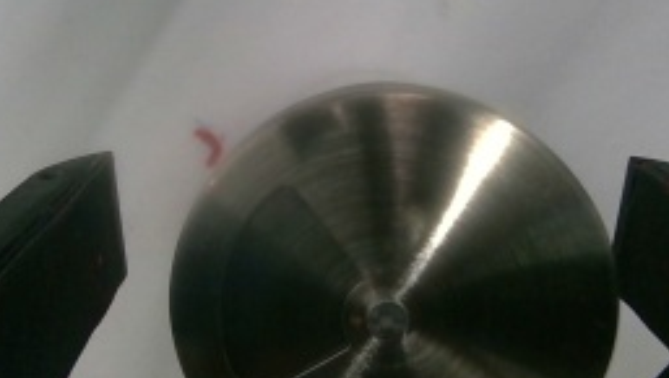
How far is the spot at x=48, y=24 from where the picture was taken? That's 7 inches.
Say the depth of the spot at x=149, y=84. Approximately 7 inches.
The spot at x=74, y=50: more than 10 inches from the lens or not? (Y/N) N
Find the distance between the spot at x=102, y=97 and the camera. Its depth is about 7 inches.
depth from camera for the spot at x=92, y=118 Approximately 7 inches.
